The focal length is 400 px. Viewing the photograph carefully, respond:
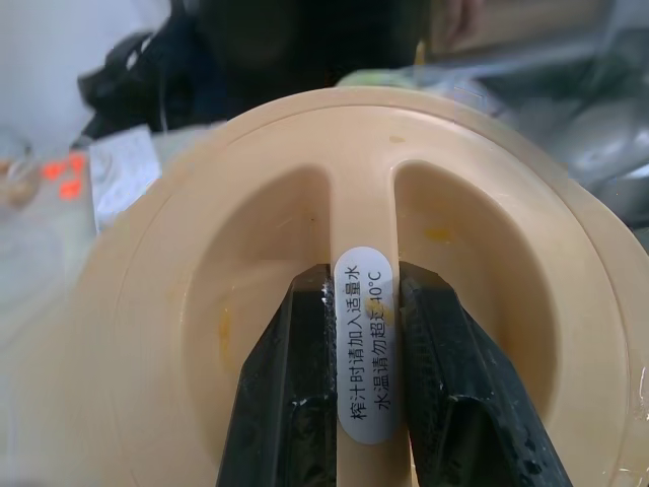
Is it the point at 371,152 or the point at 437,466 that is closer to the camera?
the point at 437,466

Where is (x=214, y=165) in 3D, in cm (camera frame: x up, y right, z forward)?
(2.2, -2.9, 11.0)

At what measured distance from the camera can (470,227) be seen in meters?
0.111

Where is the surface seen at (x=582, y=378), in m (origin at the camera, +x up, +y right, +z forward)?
(-0.030, 0.057, 0.086)

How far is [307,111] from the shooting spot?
0.386 ft

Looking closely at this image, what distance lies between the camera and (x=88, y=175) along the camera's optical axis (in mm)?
541

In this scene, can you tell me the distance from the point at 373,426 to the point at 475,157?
0.077 m

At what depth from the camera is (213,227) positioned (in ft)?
0.339

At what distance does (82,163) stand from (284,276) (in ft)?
1.829

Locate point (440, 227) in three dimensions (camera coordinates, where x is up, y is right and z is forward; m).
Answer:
(0.005, 0.034, 0.115)

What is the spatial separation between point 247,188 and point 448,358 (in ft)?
0.223

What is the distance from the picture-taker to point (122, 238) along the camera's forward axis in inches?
4.08

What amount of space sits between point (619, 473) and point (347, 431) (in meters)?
0.056

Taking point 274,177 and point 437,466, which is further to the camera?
point 274,177

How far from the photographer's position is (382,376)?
0.075 meters

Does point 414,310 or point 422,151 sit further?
point 422,151

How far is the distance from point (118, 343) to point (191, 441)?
0.092 feet

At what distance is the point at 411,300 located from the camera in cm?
7.6

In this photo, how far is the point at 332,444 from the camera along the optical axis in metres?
0.060

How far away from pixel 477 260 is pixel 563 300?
2.4cm

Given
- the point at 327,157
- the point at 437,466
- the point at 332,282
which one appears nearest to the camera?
the point at 437,466

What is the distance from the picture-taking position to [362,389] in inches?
2.92

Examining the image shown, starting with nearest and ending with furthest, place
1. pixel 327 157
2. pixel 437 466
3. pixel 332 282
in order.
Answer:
pixel 437 466
pixel 332 282
pixel 327 157
